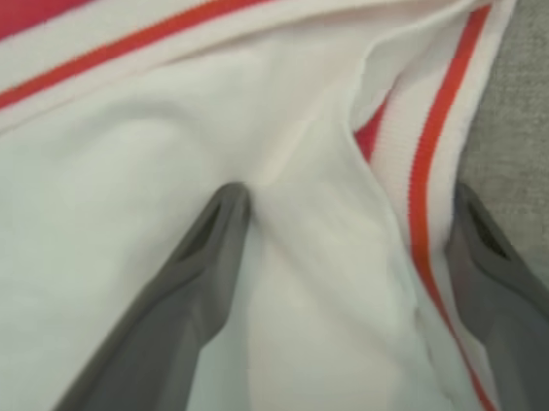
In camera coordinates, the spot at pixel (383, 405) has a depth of nine centimetres.
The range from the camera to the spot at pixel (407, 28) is nine centimetres.
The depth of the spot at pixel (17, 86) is twelve centimetres.
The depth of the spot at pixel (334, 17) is ten centimetres.
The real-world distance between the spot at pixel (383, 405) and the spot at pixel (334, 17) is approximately eight centimetres.
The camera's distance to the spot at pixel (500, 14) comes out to nine centimetres.
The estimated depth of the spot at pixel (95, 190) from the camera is eleven centimetres.
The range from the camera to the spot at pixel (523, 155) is nine centimetres.
